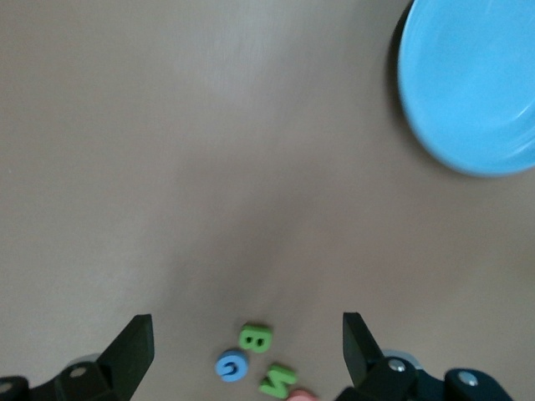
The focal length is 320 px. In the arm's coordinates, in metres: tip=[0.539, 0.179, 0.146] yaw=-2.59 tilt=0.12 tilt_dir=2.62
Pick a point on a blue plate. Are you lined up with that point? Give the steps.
Blue plate: at (471, 83)
Where the gripper would land: (247, 229)
Gap right in the picture ≈ 0.205 m
Gap up in the picture ≈ 0.133 m
Picture right, in the arm's axes = (cos(yaw), sin(yaw)) = (cos(-2.59), sin(-2.59)) = (-0.852, -0.524)
Picture up, in the arm's axes = (-sin(yaw), cos(yaw)) = (0.524, -0.852)
Move = gap right * picture right + gap up * picture up = 0.205 * (-0.852, -0.524) + 0.133 * (0.524, -0.852) = (-0.105, -0.221) m
Target = tip + move = (0.539, 0.179) + (-0.105, -0.221) = (0.434, -0.042) m
Distance to move = sqrt((-0.105)^2 + (-0.221)^2) = 0.245 m
Lined up (within 0.02 m)? 0.245 >= 0.02, so no
